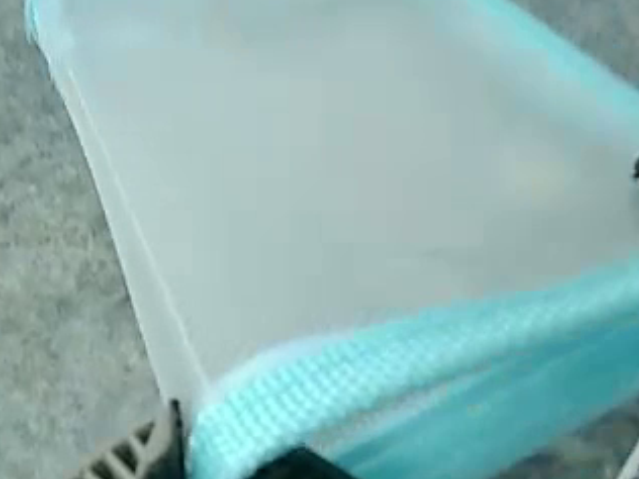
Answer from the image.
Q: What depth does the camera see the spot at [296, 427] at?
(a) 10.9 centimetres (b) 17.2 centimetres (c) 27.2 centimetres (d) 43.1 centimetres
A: (a) 10.9 centimetres
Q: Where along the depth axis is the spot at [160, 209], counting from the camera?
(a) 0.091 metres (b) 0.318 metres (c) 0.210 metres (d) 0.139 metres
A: (c) 0.210 metres
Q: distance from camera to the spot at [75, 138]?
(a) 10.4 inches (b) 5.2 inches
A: (a) 10.4 inches
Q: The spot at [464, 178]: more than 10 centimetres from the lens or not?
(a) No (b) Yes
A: (b) Yes
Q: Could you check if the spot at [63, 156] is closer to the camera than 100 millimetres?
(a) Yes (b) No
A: (b) No
